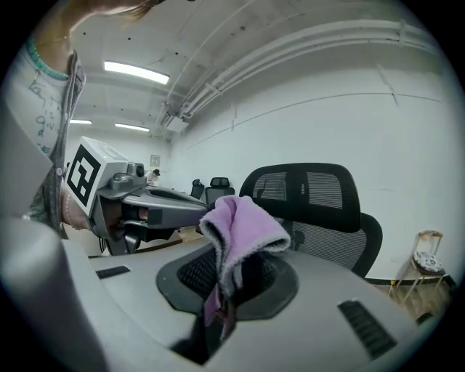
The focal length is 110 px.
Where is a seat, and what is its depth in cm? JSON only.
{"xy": [219, 189], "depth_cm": 191.9}
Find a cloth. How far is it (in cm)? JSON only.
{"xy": [240, 230], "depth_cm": 8.6}
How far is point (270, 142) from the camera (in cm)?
143.6
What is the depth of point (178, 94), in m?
2.192
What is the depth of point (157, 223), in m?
0.109
